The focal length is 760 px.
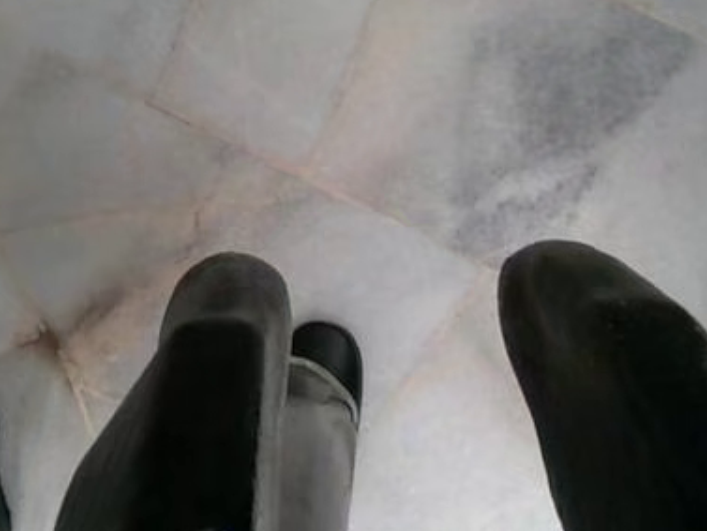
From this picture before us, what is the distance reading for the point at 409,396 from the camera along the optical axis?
62.3 cm

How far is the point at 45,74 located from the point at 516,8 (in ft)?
1.301

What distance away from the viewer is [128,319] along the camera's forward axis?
0.615m

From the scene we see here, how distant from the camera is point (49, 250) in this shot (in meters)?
0.613

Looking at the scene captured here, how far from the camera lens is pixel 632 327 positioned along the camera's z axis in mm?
76

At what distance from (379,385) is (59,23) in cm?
40.6

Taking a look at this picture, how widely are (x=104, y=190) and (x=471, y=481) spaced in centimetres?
38.5

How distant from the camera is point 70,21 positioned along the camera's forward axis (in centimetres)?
61.9

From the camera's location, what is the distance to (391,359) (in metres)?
0.623

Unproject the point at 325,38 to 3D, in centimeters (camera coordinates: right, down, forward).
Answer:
(-2.4, -18.8, 62.3)

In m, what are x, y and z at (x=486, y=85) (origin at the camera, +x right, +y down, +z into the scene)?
(0.108, -0.148, 0.627)

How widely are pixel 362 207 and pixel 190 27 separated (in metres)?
0.209

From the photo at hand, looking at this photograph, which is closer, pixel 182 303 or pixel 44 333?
pixel 182 303

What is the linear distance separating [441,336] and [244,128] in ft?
0.772

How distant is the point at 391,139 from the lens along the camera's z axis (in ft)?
2.048

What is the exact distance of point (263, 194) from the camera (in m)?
0.620

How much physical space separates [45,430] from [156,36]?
342 millimetres

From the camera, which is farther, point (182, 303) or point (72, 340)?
point (72, 340)

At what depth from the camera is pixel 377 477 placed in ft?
2.041

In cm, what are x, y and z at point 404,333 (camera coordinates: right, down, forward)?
(4.0, 5.5, 62.3)
